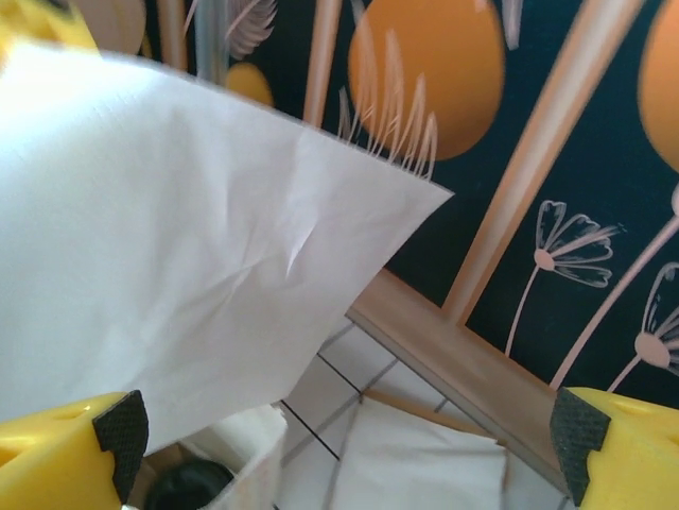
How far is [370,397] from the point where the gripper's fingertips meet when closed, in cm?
51.9

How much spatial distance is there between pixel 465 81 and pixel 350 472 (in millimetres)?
492

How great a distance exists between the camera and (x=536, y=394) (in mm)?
595

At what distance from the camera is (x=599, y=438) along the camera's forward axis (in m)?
0.077

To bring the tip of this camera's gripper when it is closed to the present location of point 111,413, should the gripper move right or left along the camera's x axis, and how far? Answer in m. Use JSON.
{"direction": "left", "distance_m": 0.047}

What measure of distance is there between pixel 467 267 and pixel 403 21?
333mm

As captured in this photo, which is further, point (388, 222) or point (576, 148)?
point (576, 148)

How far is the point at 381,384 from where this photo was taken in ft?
2.183

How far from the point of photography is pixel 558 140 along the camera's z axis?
452 mm

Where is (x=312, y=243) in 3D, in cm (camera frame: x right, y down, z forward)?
(-1.3, -0.8, 20.7)

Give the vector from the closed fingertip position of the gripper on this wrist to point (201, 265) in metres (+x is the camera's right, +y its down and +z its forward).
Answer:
(-0.061, -0.032, 0.087)

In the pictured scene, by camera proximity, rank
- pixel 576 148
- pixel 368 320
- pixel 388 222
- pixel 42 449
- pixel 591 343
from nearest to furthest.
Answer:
1. pixel 42 449
2. pixel 388 222
3. pixel 576 148
4. pixel 591 343
5. pixel 368 320

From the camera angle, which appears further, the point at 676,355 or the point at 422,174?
the point at 422,174

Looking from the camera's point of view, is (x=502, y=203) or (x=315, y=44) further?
(x=315, y=44)

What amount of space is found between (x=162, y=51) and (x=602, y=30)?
668mm

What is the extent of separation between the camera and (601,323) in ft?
1.624

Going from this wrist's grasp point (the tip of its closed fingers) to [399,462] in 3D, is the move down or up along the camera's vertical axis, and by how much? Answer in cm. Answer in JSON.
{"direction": "down", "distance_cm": 22.1}

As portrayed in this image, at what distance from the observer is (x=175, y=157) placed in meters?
0.155

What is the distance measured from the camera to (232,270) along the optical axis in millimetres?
189

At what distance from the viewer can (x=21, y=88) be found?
124mm

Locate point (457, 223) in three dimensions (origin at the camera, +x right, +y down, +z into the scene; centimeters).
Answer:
(16.4, -4.9, 57.9)

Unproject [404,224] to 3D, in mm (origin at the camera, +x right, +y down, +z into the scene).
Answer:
(36, -19, 231)

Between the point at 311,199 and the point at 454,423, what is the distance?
501 mm

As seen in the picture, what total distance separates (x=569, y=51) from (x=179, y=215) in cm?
42.9

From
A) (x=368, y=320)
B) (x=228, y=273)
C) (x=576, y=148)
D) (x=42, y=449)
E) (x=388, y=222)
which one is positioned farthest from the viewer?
(x=368, y=320)

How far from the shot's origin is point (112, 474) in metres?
0.082

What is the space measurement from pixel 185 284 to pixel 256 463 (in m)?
0.184
